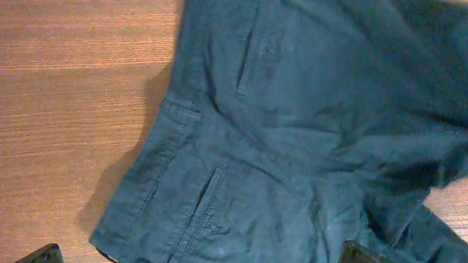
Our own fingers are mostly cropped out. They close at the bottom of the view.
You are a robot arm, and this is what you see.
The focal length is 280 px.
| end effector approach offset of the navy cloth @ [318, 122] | 11.5 inches |
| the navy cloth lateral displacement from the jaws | right by 6.1 inches |
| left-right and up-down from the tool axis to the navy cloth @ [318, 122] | right by 6.1 inches, down by 2.1 inches |
